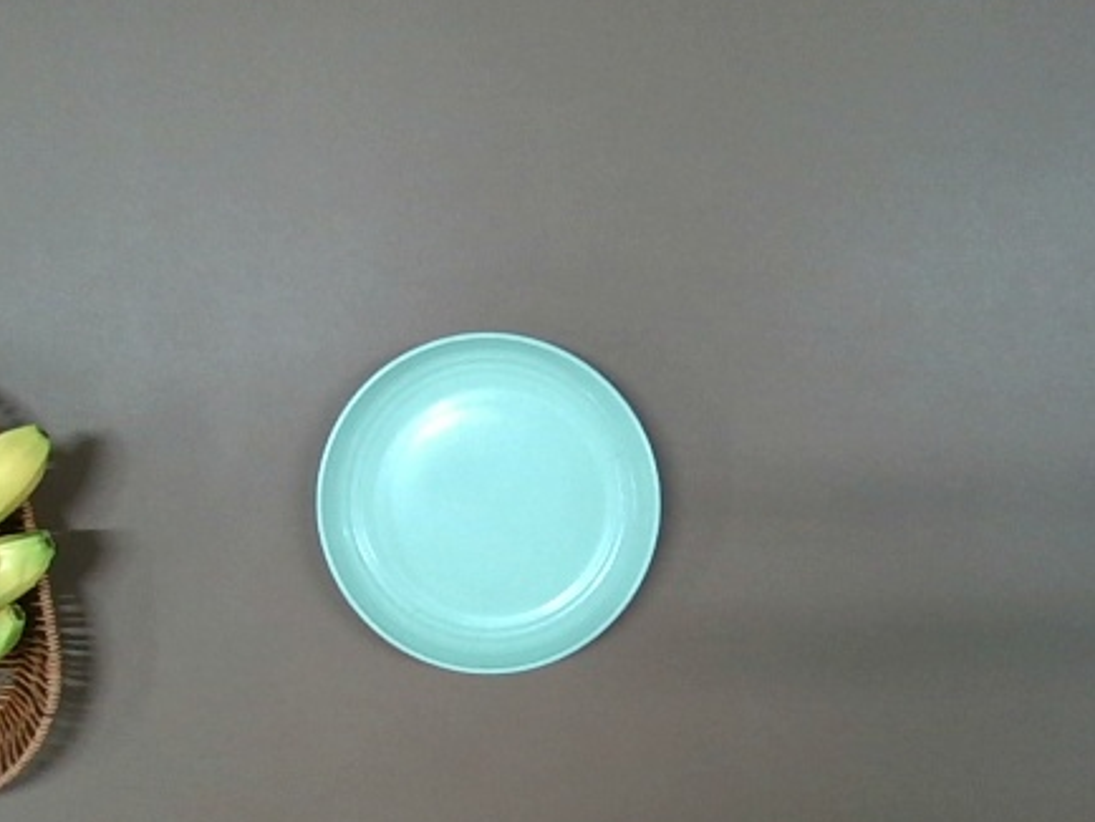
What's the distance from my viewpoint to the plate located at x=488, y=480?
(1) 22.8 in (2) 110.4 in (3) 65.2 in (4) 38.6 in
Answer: 1
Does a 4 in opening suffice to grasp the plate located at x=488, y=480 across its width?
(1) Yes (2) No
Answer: 2
